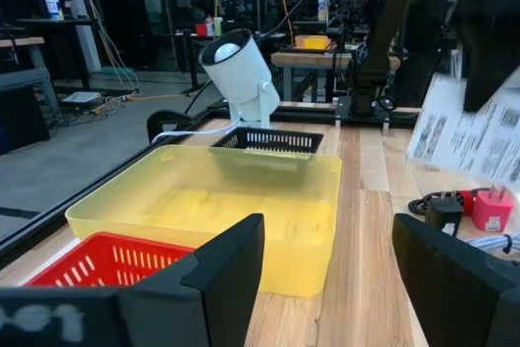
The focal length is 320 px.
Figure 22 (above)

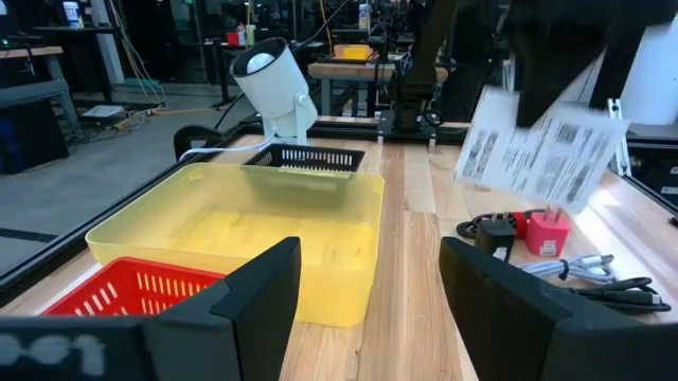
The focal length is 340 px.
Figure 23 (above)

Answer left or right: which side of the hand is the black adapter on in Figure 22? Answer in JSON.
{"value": "right"}

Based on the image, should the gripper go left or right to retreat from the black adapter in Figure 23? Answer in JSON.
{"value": "left"}

